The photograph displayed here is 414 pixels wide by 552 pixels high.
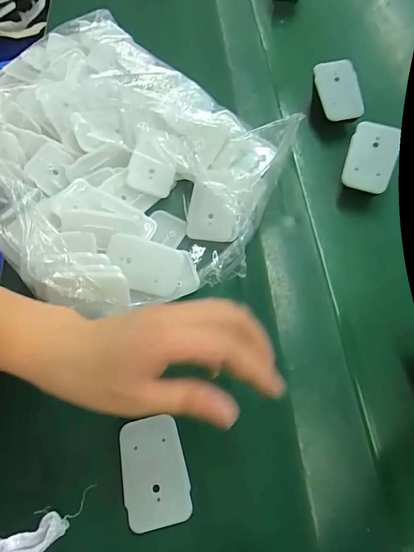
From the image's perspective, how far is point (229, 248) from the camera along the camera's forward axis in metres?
0.338

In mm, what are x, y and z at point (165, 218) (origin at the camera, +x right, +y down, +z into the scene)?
(-41, -57, 361)

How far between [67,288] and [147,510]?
0.168m

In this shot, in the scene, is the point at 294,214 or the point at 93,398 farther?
the point at 294,214

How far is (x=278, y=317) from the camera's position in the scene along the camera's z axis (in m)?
0.309

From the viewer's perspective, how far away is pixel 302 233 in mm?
333

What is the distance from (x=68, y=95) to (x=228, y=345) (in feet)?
0.992

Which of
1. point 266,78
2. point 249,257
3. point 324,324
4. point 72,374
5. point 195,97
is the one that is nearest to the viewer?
point 72,374

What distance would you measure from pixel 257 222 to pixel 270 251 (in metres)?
0.030

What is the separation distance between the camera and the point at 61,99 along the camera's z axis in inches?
14.10

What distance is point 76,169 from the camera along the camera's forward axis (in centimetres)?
35.3

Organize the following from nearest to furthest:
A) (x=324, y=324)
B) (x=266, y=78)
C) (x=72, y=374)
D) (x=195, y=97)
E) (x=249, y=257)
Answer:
(x=72, y=374)
(x=324, y=324)
(x=249, y=257)
(x=195, y=97)
(x=266, y=78)

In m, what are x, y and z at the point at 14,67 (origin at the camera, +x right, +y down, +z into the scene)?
(-0.202, -0.219, 0.387)

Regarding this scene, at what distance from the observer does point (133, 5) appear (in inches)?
34.98

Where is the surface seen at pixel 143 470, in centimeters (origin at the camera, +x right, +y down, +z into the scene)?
(-4.5, 13.8, 26.1)

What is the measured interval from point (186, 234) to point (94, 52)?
22.5 cm

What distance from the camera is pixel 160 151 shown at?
348 millimetres

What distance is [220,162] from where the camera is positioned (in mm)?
347

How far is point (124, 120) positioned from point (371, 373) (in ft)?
1.083

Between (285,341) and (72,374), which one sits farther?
(285,341)

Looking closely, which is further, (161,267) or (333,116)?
(333,116)

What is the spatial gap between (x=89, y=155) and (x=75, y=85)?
0.253 ft

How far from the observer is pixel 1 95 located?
36.4 cm
